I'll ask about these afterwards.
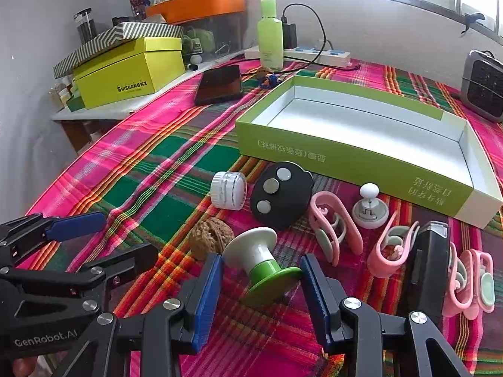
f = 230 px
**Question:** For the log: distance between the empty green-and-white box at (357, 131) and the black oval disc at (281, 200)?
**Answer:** approximately 141 millimetres

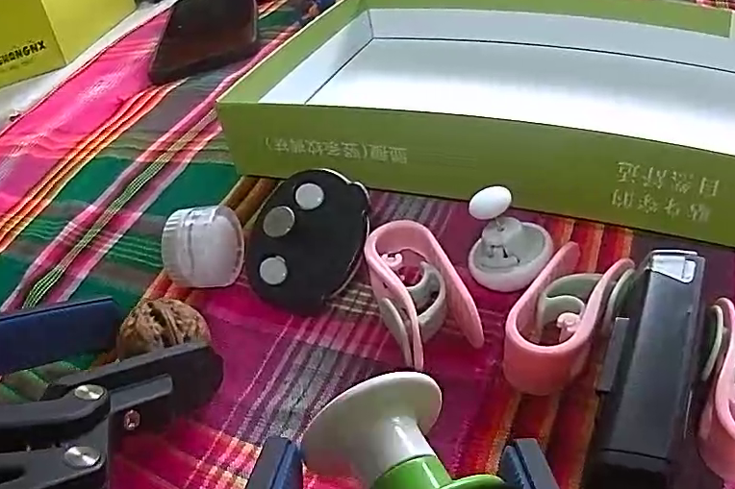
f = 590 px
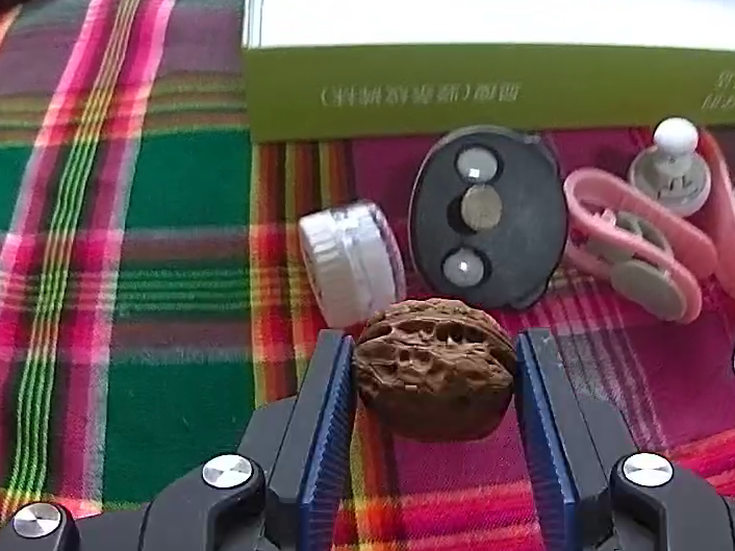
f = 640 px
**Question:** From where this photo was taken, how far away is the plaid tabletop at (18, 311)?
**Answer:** approximately 144 millimetres

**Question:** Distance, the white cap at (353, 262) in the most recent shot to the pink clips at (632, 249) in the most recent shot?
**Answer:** approximately 73 millimetres

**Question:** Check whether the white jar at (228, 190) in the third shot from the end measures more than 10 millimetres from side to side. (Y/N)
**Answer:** Y

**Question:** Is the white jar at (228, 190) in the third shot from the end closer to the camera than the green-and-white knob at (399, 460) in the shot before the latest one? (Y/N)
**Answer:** N

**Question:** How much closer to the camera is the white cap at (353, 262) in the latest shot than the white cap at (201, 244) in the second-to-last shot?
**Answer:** 43 millimetres

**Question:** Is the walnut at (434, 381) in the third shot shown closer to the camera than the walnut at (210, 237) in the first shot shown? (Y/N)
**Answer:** Y

